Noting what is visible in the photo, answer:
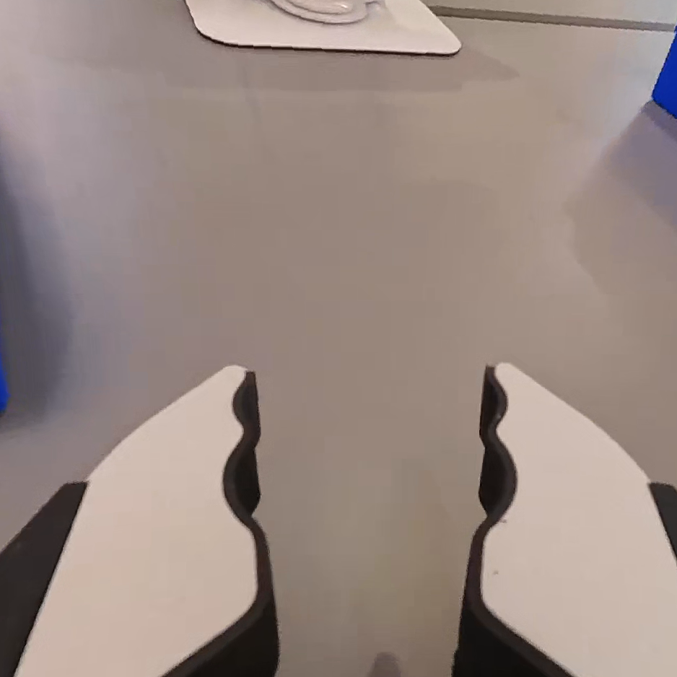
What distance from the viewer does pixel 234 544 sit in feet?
0.255

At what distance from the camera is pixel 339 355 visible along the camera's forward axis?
26.0 centimetres

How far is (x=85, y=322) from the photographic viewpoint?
0.255m

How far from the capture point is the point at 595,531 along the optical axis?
7.7 centimetres

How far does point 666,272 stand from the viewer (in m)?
0.340

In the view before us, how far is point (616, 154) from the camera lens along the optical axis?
1.454 feet

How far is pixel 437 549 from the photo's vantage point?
0.641 feet

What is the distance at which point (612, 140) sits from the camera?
46.1 cm

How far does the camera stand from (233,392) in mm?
115

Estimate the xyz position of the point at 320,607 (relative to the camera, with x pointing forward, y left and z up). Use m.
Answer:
(0.177, 0.005, -0.088)
